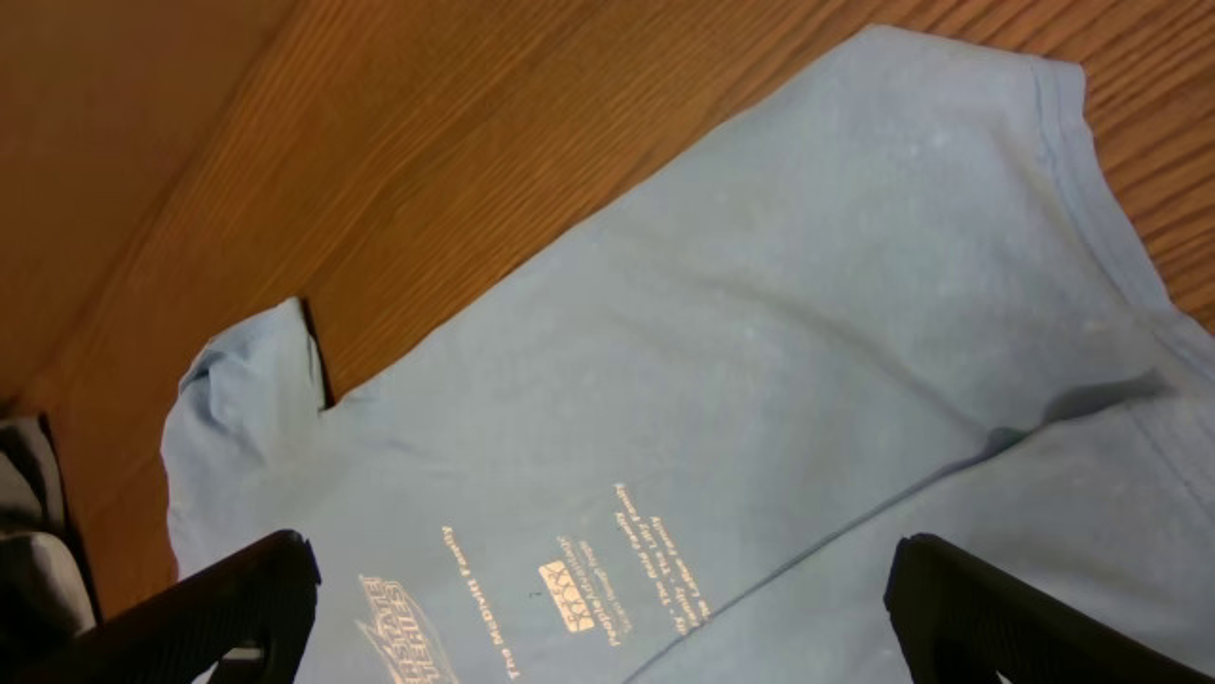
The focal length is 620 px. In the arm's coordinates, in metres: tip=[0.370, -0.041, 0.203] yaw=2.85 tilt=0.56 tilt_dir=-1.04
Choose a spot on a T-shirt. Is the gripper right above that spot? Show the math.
T-shirt: at (849, 348)
Spot straight below the gripper: (794, 392)
Offset right in the image: about 0.024 m
Offset up in the image: about 0.021 m
Image right, in the arm's axes = (cos(yaw), sin(yaw)) = (cos(2.85), sin(2.85)) = (-0.958, 0.287)
Image up, in the arm's axes = (-sin(yaw), cos(yaw)) = (-0.287, -0.958)
Move = offset right * image right + offset up * image up = 0.024 * (-0.958, 0.287) + 0.021 * (-0.287, -0.958) = (-0.029, -0.013) m
Target = tip + move = (0.370, -0.041) + (-0.029, -0.013) = (0.341, -0.054) m
Length of the move = sqrt((-0.029)^2 + (-0.013)^2) = 0.032 m
Lined up (within 0.02 m)? 0.032 >= 0.02, so no
